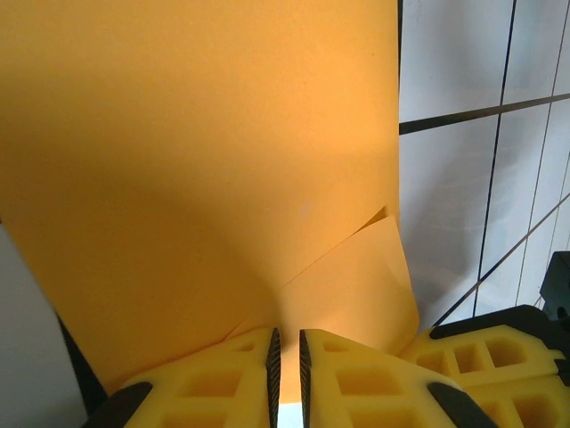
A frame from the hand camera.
Which one is more in the foreground, pixel (125, 150) or pixel (249, 214)?

pixel (125, 150)

Which one is more in the foreground, pixel (417, 370) or pixel (350, 201)?

pixel (417, 370)

Which one is more in the foreground, pixel (215, 68) or pixel (394, 102)?

pixel (215, 68)

How far from the camera would you say pixel (491, 31) is? Roughly is fine.

151 mm

How far off is pixel (215, 68) from pixel (417, 370)? Roughly is fine.

70 mm

Report the point-to-point distance between pixel (394, 102) and pixel (350, 201). Roughly is fine.

35 mm

